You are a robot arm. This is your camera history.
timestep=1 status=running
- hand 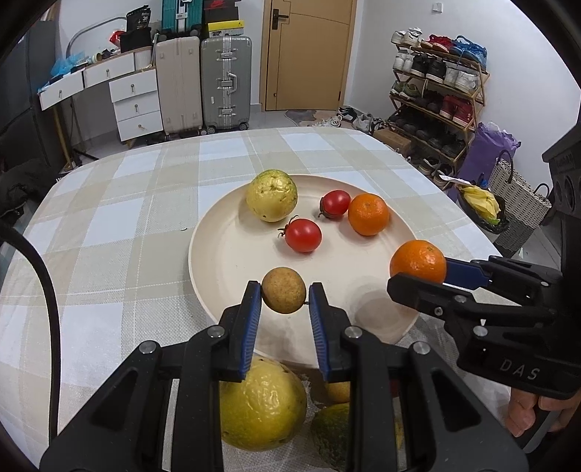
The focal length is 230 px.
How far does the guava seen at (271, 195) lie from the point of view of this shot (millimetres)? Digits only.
194
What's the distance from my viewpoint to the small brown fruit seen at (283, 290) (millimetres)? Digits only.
115
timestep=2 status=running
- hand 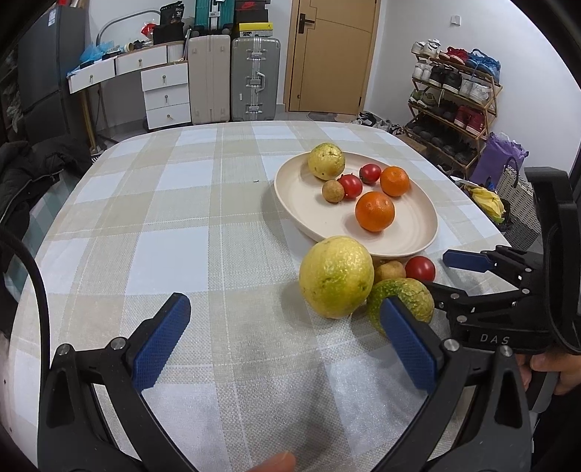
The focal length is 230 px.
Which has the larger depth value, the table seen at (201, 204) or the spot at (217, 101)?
spot at (217, 101)
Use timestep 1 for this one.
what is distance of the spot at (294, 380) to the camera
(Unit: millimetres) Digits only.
94
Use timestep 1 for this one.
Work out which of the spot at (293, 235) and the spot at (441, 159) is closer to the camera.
spot at (293, 235)
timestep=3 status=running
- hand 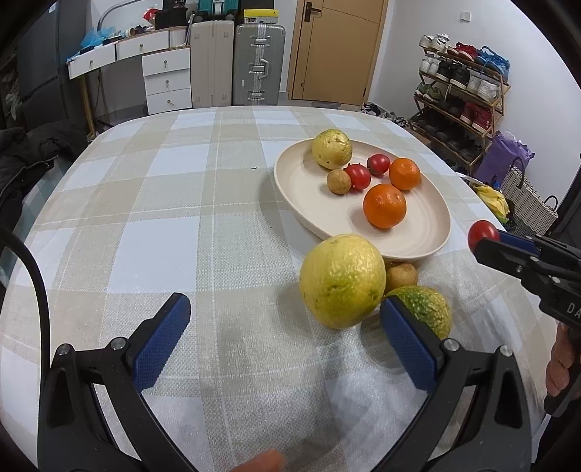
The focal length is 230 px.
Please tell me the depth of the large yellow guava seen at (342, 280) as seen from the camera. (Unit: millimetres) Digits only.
114
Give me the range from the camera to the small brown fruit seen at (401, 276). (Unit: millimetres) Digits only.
149
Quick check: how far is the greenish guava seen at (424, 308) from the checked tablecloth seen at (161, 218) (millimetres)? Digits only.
219
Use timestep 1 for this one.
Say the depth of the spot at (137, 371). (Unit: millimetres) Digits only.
53
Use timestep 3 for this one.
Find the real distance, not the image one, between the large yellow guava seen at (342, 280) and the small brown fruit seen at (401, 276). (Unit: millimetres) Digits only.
65
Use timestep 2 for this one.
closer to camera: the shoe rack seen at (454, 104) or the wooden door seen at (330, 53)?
shoe rack
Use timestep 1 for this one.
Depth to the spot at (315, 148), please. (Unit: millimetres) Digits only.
369
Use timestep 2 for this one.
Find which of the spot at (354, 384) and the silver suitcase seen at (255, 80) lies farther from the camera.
silver suitcase seen at (255, 80)
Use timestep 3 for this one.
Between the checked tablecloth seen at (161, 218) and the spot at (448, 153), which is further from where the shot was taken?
spot at (448, 153)
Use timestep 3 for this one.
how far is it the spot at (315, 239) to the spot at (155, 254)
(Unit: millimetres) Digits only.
136
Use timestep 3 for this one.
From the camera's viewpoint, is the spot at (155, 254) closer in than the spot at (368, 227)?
yes
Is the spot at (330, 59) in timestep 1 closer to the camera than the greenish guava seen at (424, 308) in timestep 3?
no
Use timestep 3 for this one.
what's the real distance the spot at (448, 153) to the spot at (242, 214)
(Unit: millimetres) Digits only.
1679
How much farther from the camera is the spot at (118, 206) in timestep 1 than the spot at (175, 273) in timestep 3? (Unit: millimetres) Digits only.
74
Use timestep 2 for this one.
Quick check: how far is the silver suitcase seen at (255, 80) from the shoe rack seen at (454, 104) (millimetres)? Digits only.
1429
